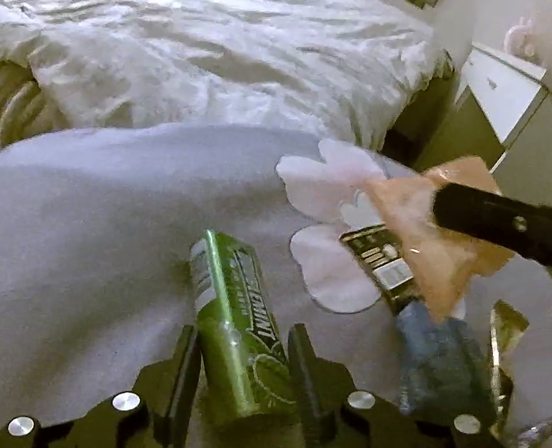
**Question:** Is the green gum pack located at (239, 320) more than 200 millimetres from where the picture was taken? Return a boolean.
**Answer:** false

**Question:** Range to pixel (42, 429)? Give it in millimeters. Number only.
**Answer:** 57

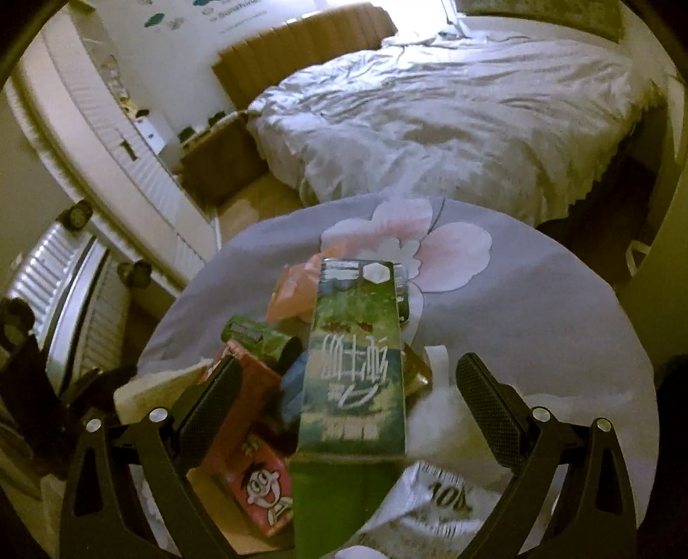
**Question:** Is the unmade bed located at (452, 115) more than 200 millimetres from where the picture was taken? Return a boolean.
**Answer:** true

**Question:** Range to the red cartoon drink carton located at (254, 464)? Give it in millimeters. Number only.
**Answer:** 145

